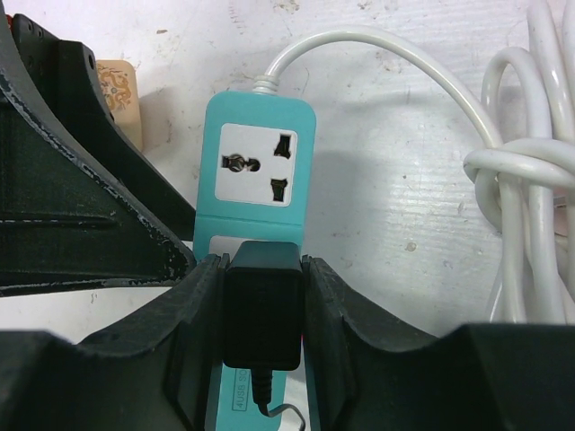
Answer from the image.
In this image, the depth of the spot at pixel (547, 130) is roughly one hundred thirty-six millimetres.
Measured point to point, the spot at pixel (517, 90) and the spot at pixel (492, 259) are eighty-six millimetres apart.
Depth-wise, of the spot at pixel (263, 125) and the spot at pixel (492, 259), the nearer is the spot at pixel (263, 125).
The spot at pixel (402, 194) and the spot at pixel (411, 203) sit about seven millimetres from each other.
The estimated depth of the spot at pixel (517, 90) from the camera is one hundred ninety-nine millimetres.
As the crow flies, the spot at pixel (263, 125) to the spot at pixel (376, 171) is eighty-seven millimetres.
